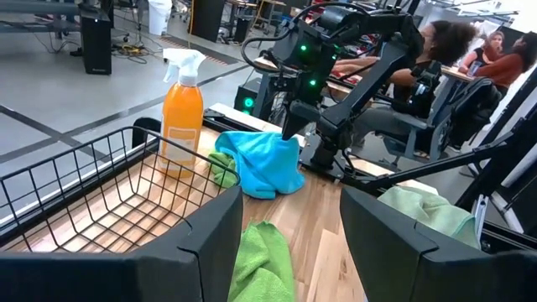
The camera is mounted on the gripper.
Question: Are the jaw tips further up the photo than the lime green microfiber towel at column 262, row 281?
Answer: Yes.

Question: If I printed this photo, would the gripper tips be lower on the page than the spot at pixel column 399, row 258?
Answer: No.

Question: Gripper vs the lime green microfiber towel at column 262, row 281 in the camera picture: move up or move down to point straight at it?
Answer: Down, in the image.

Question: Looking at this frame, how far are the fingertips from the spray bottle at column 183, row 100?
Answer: That's about 0.437 meters.

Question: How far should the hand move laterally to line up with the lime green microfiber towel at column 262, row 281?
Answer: Best guess: 0.022 meters to the left.

